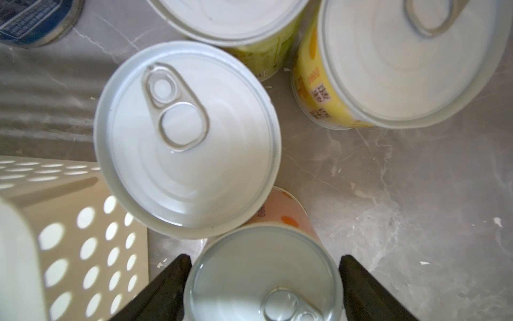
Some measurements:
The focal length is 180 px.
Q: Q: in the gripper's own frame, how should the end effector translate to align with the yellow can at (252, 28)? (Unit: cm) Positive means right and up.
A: [-0.5, 10.0]
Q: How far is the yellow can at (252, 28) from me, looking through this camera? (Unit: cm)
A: 7.3
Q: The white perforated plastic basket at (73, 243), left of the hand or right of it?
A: left
